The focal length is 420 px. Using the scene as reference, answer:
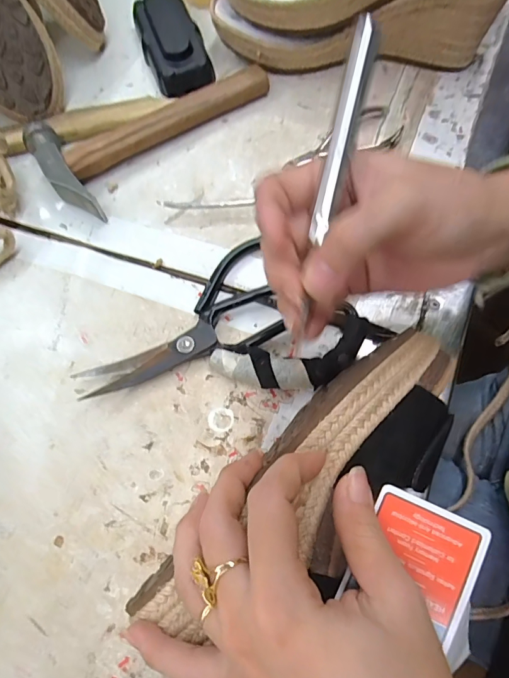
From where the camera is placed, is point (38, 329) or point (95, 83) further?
point (95, 83)

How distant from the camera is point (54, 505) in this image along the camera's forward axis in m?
0.26

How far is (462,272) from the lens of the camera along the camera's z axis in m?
0.21

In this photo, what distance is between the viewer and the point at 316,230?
19.0 centimetres

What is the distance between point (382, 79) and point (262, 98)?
10.7 cm

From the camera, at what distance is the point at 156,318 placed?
0.32 m

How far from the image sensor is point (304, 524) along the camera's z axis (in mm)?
183

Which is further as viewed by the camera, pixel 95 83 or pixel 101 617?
pixel 95 83

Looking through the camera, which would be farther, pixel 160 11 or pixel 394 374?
pixel 160 11

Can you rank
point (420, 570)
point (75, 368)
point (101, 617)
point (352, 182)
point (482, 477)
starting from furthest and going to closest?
point (482, 477) → point (75, 368) → point (101, 617) → point (352, 182) → point (420, 570)

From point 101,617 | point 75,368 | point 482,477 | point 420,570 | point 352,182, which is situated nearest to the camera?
point 420,570

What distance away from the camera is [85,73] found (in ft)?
1.44

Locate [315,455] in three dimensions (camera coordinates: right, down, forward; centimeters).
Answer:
(2.8, 5.4, 17.6)

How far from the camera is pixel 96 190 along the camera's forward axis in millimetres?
374

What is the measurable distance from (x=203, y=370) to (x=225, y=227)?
0.12 metres

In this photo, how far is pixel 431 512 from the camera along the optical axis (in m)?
0.17

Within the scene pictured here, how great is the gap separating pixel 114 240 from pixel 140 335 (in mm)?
89

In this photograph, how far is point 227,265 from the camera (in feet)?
1.07

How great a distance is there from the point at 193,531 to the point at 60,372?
0.17 metres

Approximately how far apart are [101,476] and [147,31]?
0.38m

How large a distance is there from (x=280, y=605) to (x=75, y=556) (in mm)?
172

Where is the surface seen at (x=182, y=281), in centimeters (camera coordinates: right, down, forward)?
(-5.2, -3.7, 32.9)

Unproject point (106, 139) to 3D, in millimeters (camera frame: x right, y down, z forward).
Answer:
(-116, -152, 374)
